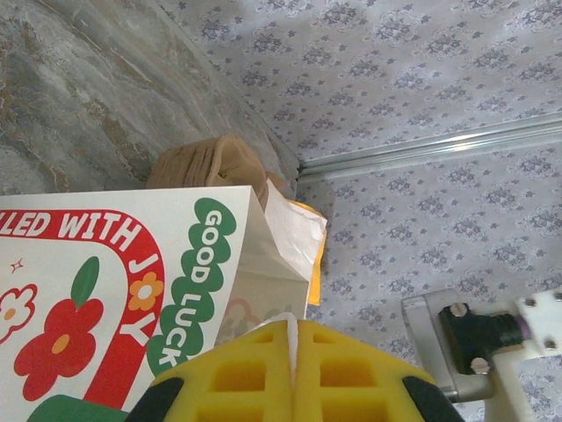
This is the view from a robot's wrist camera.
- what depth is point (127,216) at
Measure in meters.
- 0.193 m.
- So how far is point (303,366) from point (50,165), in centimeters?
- 38.4 cm.
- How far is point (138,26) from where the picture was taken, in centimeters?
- 46.8 cm.
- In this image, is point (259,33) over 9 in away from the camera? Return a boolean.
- True
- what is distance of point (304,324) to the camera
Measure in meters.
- 0.087 m.
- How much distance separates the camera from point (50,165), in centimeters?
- 35.1 cm.
